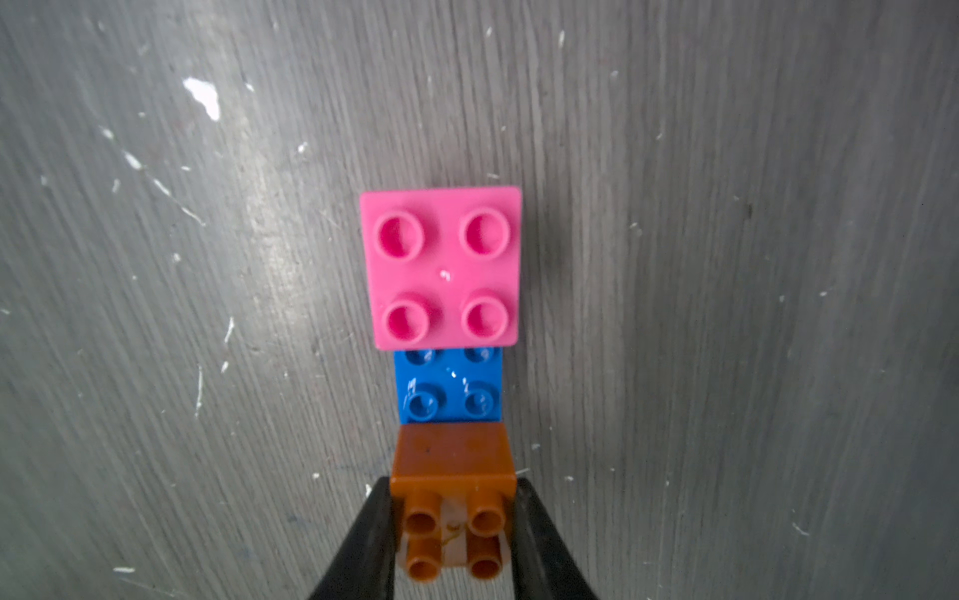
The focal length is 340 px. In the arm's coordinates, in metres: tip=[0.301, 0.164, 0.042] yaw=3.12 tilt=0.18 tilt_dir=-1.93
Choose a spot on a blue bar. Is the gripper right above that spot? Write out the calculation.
Blue bar: pixel (448, 386)
Going straight down, the gripper lands at: (468, 493)
Gap right in the image ~ -0.006 m
Gap up in the image ~ 0.029 m
Image right, in the arm's axes = (cos(yaw), sin(yaw)) = (cos(3.12), sin(3.12)) = (-1.000, 0.022)
Image up, in the arm's axes = (-sin(yaw), cos(yaw)) = (-0.022, -1.000)
Move = gap right * image right + gap up * image up = -0.006 * (-1.000, 0.022) + 0.029 * (-0.022, -1.000) = (0.005, -0.029) m
Goal = tip + move = (0.301, 0.164) + (0.005, -0.029) = (0.306, 0.135) m
Distance to move = sqrt(0.005**2 + (-0.029)**2) = 0.029 m
Lined up (within 0.02 m)? 0.029 >= 0.02, so no
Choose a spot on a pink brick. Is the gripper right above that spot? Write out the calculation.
Pink brick: pixel (440, 268)
Going straight down, the gripper lands at: (468, 493)
Gap right in the image ~ -0.007 m
Gap up in the image ~ 0.062 m
Image right, in the arm's axes = (cos(yaw), sin(yaw)) = (cos(3.12), sin(3.12)) = (-1.000, 0.022)
Image up, in the arm's axes = (-sin(yaw), cos(yaw)) = (-0.022, -1.000)
Move = gap right * image right + gap up * image up = -0.007 * (-1.000, 0.022) + 0.062 * (-0.022, -1.000) = (0.006, -0.062) m
Goal = tip + move = (0.301, 0.164) + (0.006, -0.062) = (0.307, 0.102) m
Distance to move = sqrt(0.006**2 + (-0.062)**2) = 0.062 m
Lined up (within 0.02 m)? 0.062 >= 0.02, so no
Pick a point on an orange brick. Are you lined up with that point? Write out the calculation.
Orange brick: pixel (450, 448)
Going straight down, the gripper lands at: (468, 493)
Gap right in the image ~ -0.005 m
Gap up in the image ~ 0.017 m
Image right, in the arm's axes = (cos(yaw), sin(yaw)) = (cos(3.12), sin(3.12)) = (-1.000, 0.022)
Image up, in the arm's axes = (-sin(yaw), cos(yaw)) = (-0.022, -1.000)
Move = gap right * image right + gap up * image up = -0.005 * (-1.000, 0.022) + 0.017 * (-0.022, -1.000) = (0.005, -0.017) m
Goal = tip + move = (0.301, 0.164) + (0.005, -0.017) = (0.306, 0.147) m
Distance to move = sqrt(0.005**2 + (-0.017)**2) = 0.018 m
Lined up (within 0.02 m)? 0.018 < 0.02, so yes
